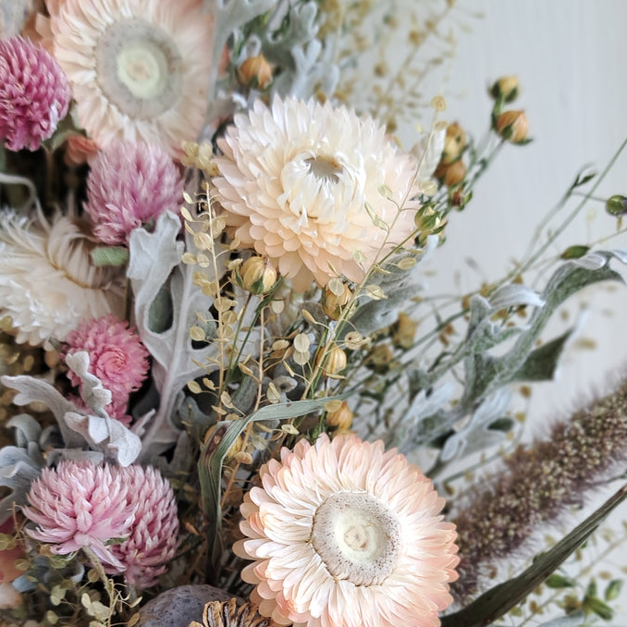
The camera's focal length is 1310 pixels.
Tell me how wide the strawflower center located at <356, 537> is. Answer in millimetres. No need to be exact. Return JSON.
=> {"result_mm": 20}
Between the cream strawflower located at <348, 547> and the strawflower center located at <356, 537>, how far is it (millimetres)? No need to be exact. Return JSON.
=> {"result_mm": 3}
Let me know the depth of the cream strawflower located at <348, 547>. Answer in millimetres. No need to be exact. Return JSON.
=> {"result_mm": 269}
